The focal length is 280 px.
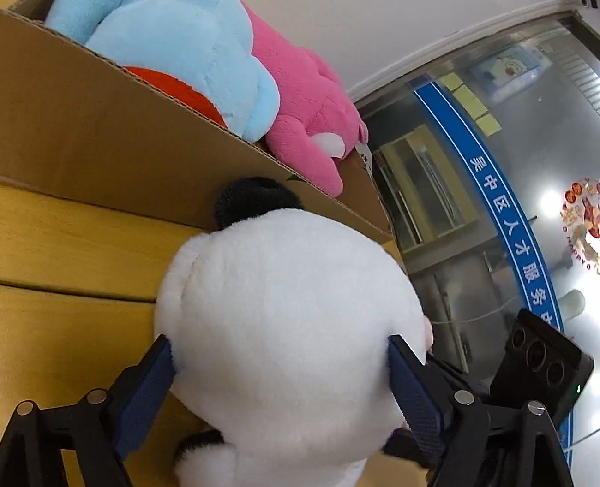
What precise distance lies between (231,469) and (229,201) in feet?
0.437

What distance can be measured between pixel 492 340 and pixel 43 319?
98.7cm

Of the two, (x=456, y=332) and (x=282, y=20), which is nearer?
(x=282, y=20)

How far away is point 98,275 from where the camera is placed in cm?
12.4

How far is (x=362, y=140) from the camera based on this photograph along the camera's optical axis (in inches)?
16.12

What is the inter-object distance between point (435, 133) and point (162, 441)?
110.6cm

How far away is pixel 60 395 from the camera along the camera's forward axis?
7.9 centimetres

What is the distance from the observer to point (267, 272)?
0.356 feet

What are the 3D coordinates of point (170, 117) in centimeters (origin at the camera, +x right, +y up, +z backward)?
(-5.0, 5.0, -9.5)

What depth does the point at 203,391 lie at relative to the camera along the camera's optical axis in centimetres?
10.2

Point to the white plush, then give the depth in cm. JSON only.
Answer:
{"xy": [284, 334], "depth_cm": 9.7}

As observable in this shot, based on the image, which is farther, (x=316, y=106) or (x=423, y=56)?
(x=423, y=56)

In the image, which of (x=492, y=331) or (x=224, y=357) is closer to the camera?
(x=224, y=357)

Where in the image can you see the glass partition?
(584, 228)

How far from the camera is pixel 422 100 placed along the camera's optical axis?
94.5cm

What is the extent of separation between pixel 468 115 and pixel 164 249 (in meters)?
1.083

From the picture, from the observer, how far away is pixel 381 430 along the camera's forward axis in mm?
102

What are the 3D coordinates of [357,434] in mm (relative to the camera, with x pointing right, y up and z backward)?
(26, -79, -98)

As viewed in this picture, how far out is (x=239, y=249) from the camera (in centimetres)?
11.5
